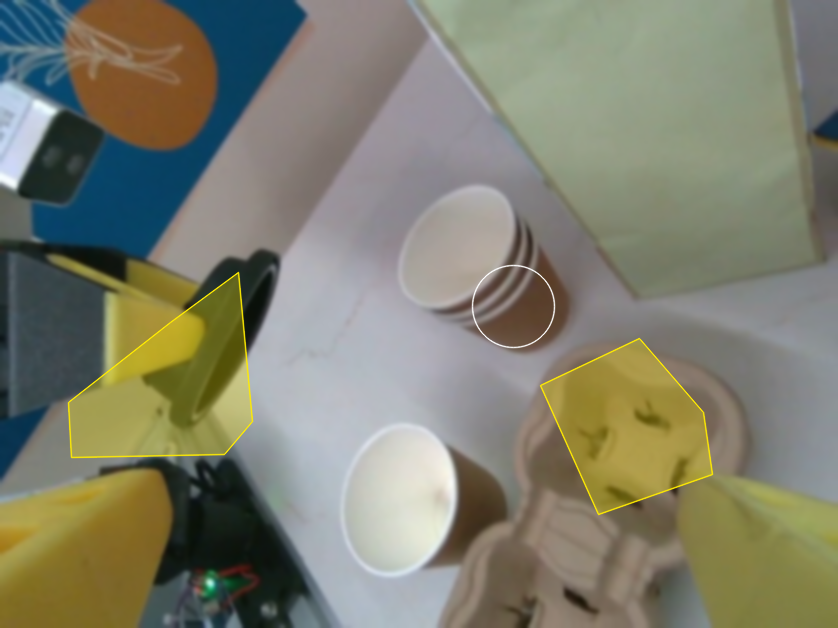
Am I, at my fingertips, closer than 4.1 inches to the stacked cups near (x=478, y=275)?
nope
